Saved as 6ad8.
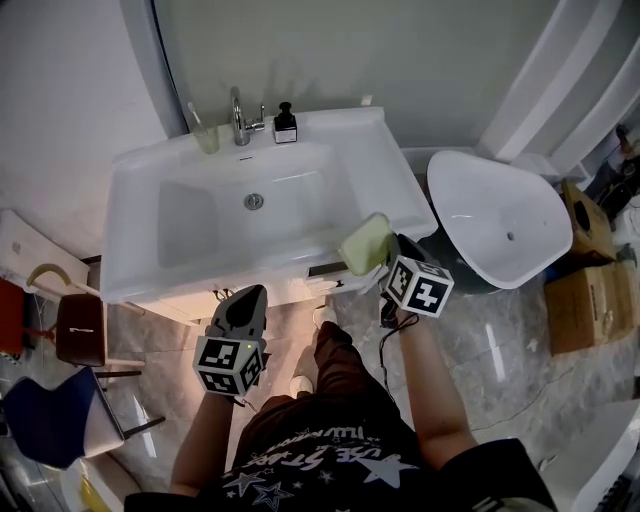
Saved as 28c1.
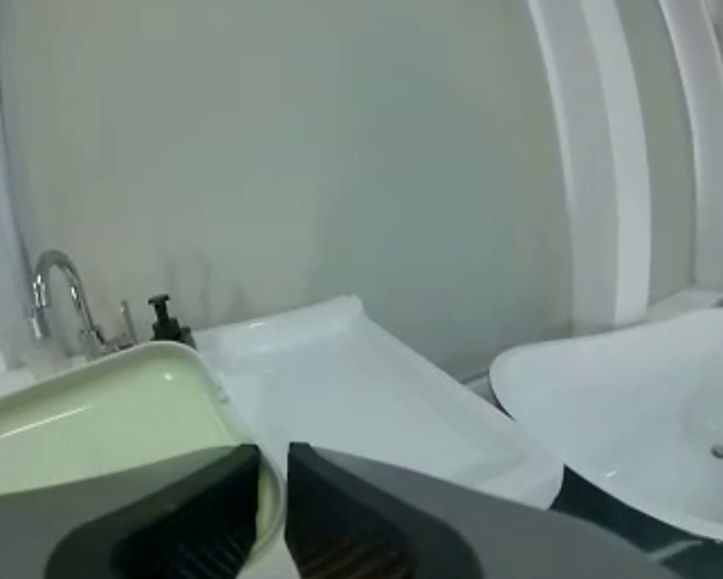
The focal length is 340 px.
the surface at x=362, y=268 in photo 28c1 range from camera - 82.6 cm
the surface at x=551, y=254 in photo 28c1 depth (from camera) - 102.1 cm
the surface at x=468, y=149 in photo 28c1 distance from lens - 86.3 cm
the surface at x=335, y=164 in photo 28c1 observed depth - 75.7 cm
